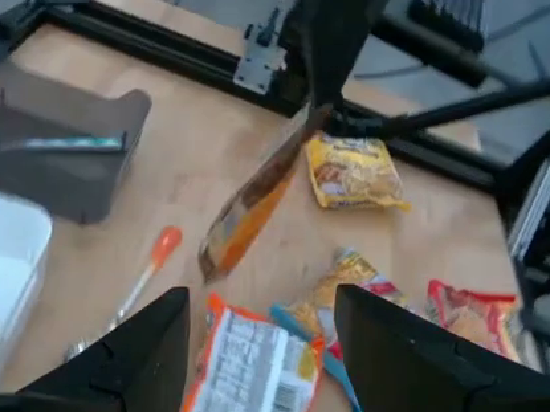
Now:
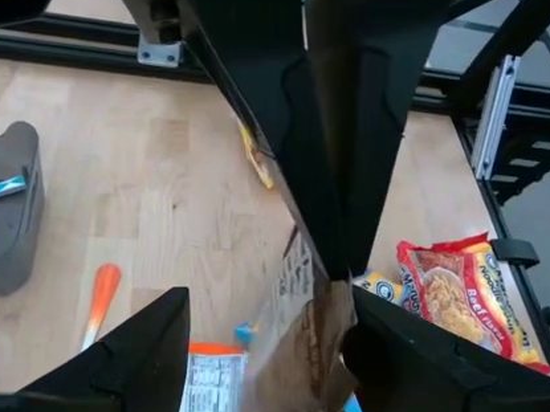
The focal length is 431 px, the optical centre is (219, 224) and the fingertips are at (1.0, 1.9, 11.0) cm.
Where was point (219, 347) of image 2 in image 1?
[256, 315]
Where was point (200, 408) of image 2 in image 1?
[233, 353]
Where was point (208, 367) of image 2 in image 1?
[245, 325]
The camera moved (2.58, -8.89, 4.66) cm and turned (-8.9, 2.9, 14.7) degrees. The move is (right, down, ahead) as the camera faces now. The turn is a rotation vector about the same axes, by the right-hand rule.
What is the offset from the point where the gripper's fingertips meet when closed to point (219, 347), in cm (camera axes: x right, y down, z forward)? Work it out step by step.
Match in image 1: (256, 315)
Lens distortion: small
Corrected for the turn = (256, 315) rotated by (8.9, -2.9, -14.7) degrees = (247, 238)
Parallax in y = 238 - 347 = -109 px
Pixels from centre = 238 - 224 = 14 px
Depth = (focal length * move down - pixels from centre * move ahead) / parallax = (431 * (-8.89) - 14 * 4.66) / (-109) = (-3831.59 - 65.24) / (-109) = -3896.83 / (-109) = 35.8 cm
Right of the camera = (x - centre x) * depth / focal length = (219 - 219) * 35.8 / 431 = 0.0 cm
Down from the camera = (y - centre y) * depth / focal length = (347 - 224) * 35.8 / 431 = 10.2 cm
From the fingertips = (right, down, depth) - fingertips = (0.0, 10.2, 35.8) - (1.0, 1.9, 11.0) = (-1.0, 8.3, 24.8) cm
Between the fingers? no
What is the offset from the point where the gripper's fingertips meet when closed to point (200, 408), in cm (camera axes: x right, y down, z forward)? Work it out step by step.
Match in image 1: (233, 353)
Lens distortion: small
Corrected for the turn = (233, 353) rotated by (8.9, -2.9, -14.7) degrees = (234, 279)
Parallax in y = 279 - 408 = -129 px
Pixels from centre = 279 - 224 = 55 px
Depth = (focal length * move down - pixels from centre * move ahead) / parallax = (431 * (-8.89) - 55 * 4.66) / (-129) = (-3831.59 - 256.3) / (-129) = -4087.89 / (-129) = 31.7 cm
Right of the camera = (x - centre x) * depth / focal length = (200 - 219) * 31.7 / 431 = -1.4 cm
Down from the camera = (y - centre y) * depth / focal length = (408 - 224) * 31.7 / 431 = 13.5 cm
From the fingertips = (right, down, depth) - fingertips = (-1.4, 13.5, 31.7) - (1.0, 1.9, 11.0) = (-2.4, 11.6, 20.7) cm
Between the fingers? no
